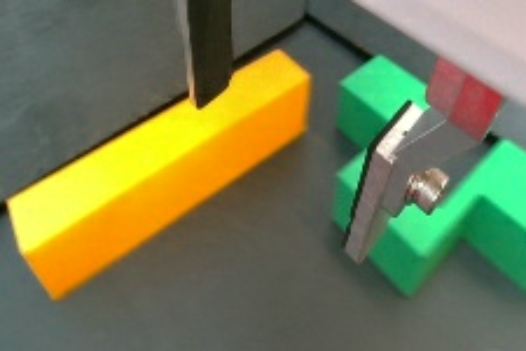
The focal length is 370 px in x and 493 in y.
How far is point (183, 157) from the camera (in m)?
0.23
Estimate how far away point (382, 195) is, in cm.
12.0
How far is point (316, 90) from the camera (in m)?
0.32
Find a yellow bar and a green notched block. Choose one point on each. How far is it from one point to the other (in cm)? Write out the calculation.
Yellow bar: at (85, 216), depth: about 20.3 cm
Green notched block: at (508, 207), depth: about 20.2 cm
Gap across the image: about 23.6 cm
Depth gap = 20.3 - 20.2 = 0.1 cm
Distance = sqrt(gap across the image^2 + depth gap^2) = sqrt(23.6^2 + 0.1^2) = 23.6 cm
